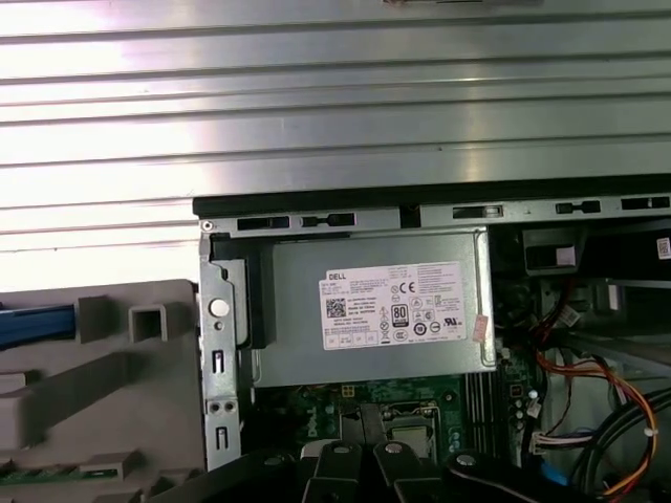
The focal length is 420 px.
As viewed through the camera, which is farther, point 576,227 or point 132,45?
point 132,45

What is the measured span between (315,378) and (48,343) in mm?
283

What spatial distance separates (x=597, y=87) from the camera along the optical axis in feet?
1.291

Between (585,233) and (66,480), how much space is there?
42.9 centimetres

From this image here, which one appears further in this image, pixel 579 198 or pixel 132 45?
pixel 132 45

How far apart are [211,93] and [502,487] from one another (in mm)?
387

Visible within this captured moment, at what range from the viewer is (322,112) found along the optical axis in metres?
0.386

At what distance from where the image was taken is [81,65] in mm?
381

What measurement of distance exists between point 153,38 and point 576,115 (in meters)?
0.406

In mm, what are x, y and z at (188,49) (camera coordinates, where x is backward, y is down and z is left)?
(-384, -193, 138)

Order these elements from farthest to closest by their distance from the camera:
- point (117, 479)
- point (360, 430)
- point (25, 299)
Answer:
point (25, 299), point (117, 479), point (360, 430)

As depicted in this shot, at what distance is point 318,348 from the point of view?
0.726 feet

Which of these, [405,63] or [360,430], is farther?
[405,63]

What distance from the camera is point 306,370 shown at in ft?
0.725

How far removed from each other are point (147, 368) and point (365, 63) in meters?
0.344

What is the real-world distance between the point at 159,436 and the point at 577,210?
1.215ft

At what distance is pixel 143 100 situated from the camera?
382 mm

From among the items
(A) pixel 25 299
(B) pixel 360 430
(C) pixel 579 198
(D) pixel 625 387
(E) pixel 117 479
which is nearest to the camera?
(B) pixel 360 430

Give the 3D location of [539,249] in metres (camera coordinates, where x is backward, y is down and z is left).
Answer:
(-0.229, -0.004, -0.113)

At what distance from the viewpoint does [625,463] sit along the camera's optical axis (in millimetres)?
375

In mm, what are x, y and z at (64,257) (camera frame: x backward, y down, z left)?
(-375, 1, 248)

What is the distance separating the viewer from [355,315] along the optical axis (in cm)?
22.2

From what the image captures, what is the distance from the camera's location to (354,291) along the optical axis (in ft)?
0.731
